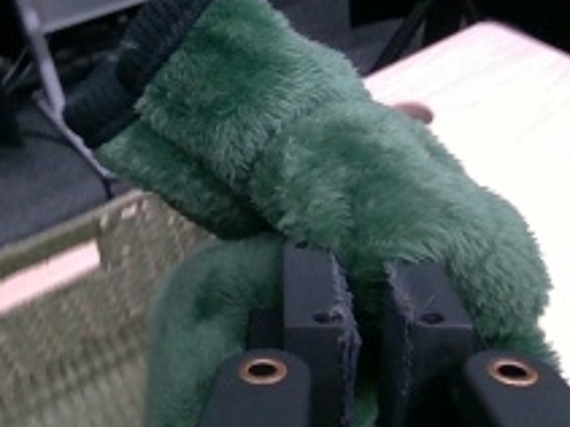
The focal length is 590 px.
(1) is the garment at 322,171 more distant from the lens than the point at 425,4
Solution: No.
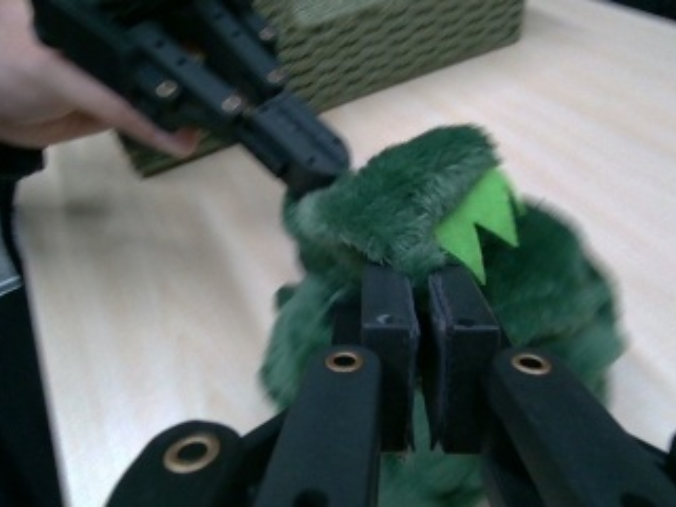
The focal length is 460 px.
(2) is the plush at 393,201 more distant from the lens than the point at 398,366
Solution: Yes.
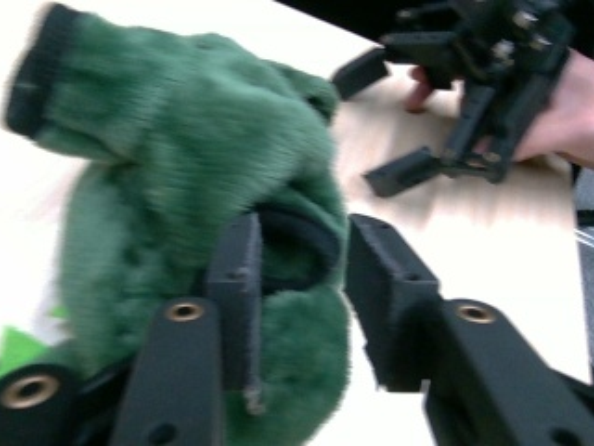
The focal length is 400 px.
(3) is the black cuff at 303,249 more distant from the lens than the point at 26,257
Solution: No.
